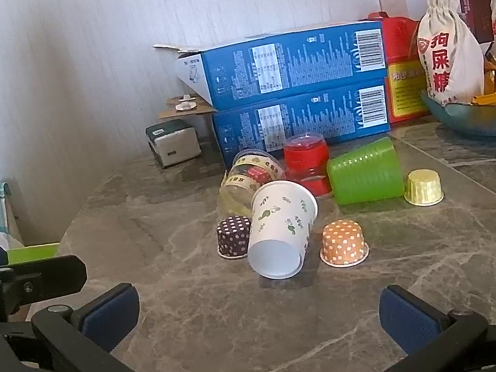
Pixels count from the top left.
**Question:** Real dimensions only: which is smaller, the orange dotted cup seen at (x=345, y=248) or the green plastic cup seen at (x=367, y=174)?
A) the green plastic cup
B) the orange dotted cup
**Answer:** B

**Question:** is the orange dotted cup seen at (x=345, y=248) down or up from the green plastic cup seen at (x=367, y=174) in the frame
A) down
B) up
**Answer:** A

